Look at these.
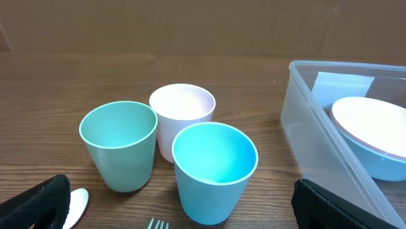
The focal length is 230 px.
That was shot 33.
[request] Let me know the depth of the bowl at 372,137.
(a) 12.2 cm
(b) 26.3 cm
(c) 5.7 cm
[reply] b
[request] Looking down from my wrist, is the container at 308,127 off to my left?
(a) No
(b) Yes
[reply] a
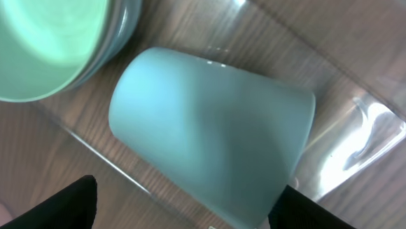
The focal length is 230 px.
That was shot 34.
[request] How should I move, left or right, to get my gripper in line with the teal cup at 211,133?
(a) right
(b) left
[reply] a
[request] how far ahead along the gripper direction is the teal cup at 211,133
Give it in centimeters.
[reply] 0.9 cm.
